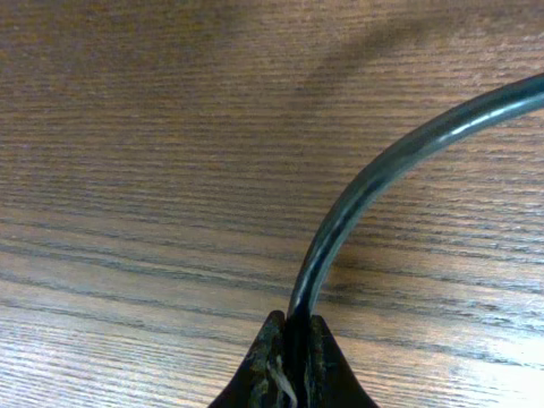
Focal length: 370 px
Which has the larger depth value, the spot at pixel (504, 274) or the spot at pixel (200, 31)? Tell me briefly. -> Looks like the spot at pixel (200, 31).
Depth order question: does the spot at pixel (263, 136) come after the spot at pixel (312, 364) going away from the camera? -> yep
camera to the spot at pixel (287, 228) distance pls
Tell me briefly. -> About 11.0 centimeters.
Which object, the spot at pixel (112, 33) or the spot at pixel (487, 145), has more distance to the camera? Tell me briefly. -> The spot at pixel (112, 33) is farther.
